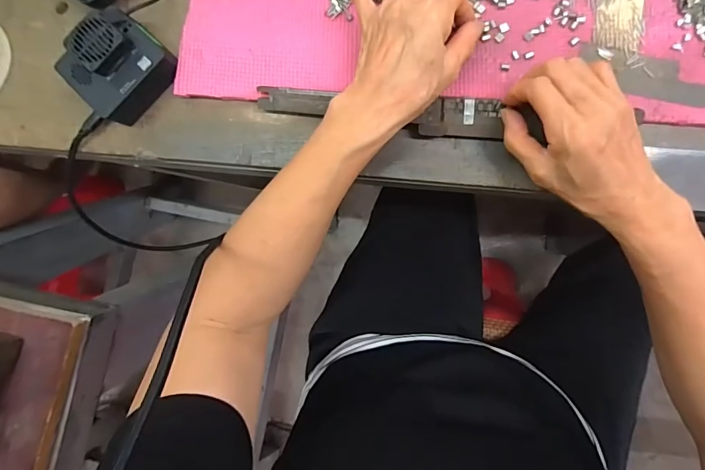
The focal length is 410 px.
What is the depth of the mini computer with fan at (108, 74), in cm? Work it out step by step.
Edge pixels: (73, 28), (154, 103)
True size ≈ 9.7 cm
Size in the image = √((154 − 73)² + (103 − 28)²) = 110 px
Depth = focal length × true size / size in the image = 410 × 9.7 / 110 = 36.2 cm
